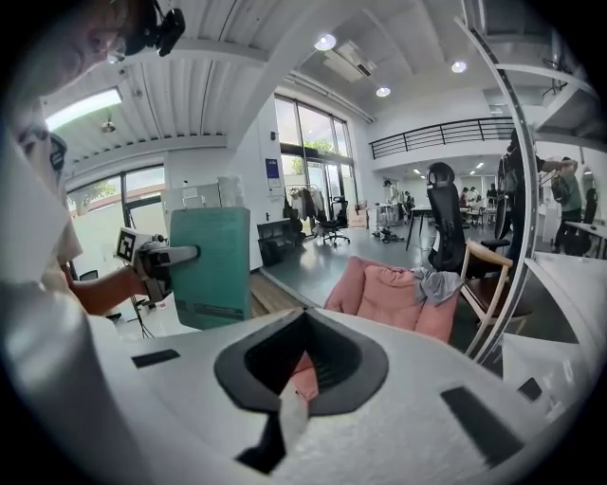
Where along the depth axis is the pink chair, counting from the camera? Answer: 2.3 feet from the camera.
Compute the depth of point (x=240, y=179) in camera coordinates. Answer: 8.1 feet.
